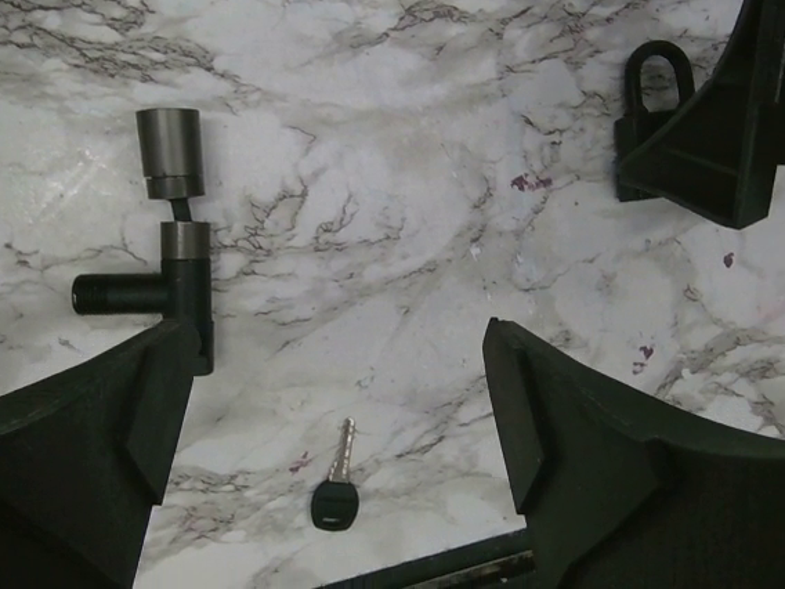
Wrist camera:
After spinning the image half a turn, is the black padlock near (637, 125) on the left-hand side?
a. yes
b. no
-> a
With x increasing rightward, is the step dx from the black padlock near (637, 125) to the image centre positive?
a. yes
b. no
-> b
